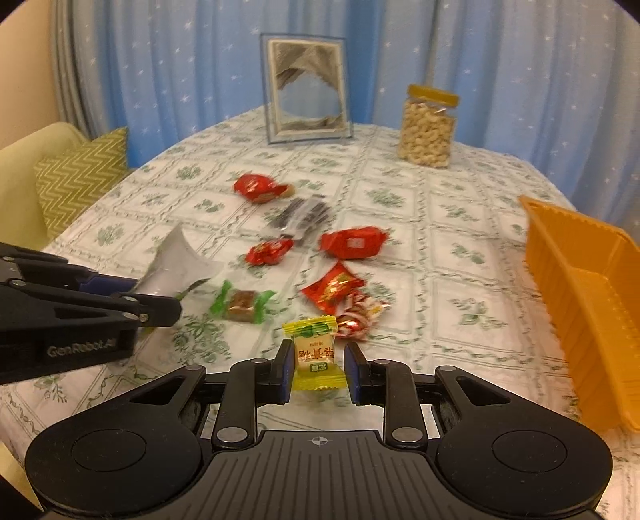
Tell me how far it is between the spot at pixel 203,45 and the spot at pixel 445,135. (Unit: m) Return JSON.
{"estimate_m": 0.768}
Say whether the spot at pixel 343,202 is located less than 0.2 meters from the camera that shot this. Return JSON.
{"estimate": false}
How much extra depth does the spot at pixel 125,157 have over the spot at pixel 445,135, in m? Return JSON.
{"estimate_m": 0.343}
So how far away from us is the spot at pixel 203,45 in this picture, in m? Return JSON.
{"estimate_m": 0.662}
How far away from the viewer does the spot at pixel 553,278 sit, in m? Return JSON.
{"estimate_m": 0.206}
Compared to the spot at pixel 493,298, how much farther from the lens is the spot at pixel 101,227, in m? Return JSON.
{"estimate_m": 0.070}
